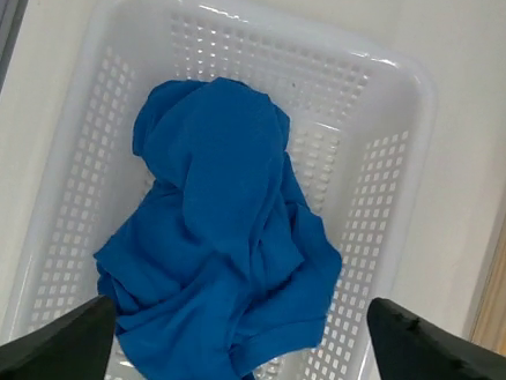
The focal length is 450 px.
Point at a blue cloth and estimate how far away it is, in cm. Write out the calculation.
Location: (220, 272)
Opposite edges: (129, 218), (335, 281)
Span in pixels = sqrt((335 - 129)^2 + (281 - 218)^2) = 215 px
Real span ≈ 18.2 cm
Distance from the camera = focal length * real span / span in pixels = 450 * 18.2 / 215 = 38.1 cm
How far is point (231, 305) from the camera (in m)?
0.370
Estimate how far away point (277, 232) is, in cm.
36.1
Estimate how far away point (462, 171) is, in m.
0.442
